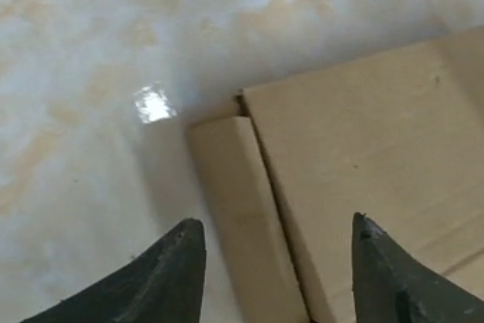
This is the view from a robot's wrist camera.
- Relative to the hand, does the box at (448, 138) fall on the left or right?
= right
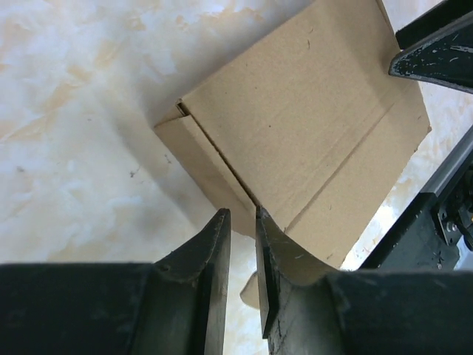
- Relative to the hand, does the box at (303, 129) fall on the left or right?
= right
